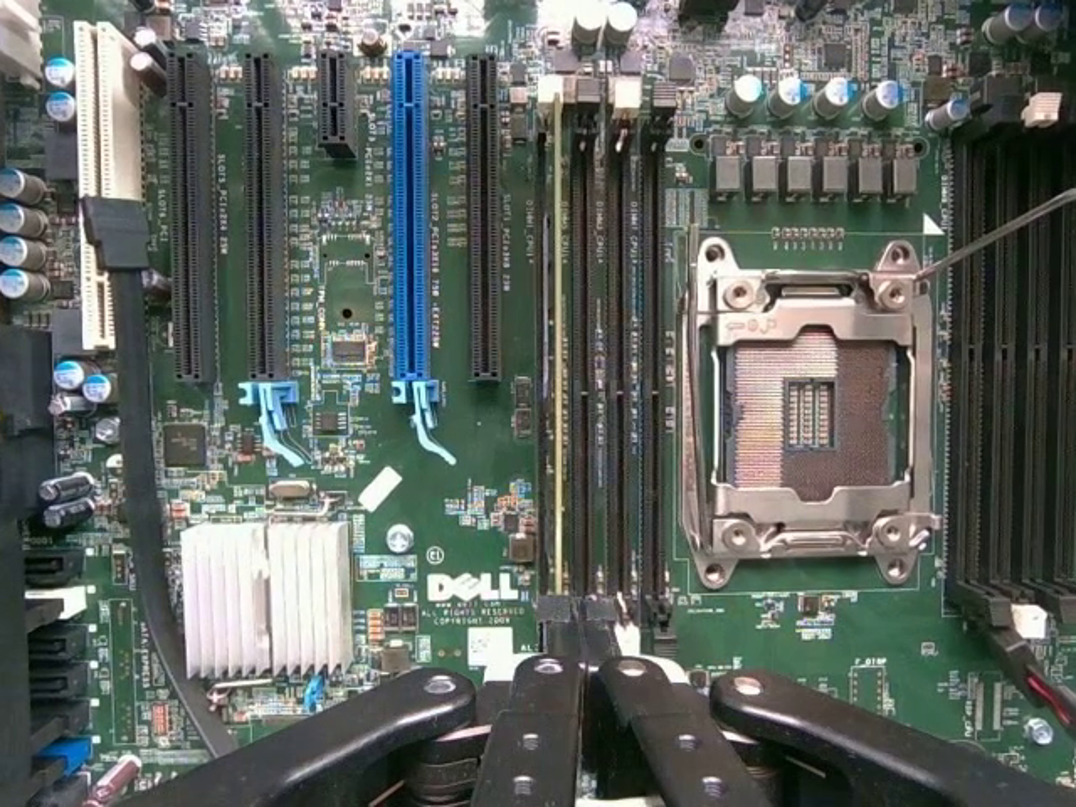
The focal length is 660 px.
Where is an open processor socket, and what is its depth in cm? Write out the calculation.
Location: (811, 412)
Edges: (806, 271), (811, 557)
Apparent span = sqrt((811 - 806)^2 + (557 - 271)^2) = 286 px
Physical span: about 8.4 cm
Depth = focal length * physical span / apparent span = 660 * 8.4 / 286 = 19.4 cm
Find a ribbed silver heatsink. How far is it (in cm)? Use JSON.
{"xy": [266, 597], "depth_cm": 18.6}
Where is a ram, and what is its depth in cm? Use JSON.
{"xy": [559, 337], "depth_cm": 18.9}
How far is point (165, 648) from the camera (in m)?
0.188
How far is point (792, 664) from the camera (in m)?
0.201
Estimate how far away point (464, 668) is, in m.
0.197
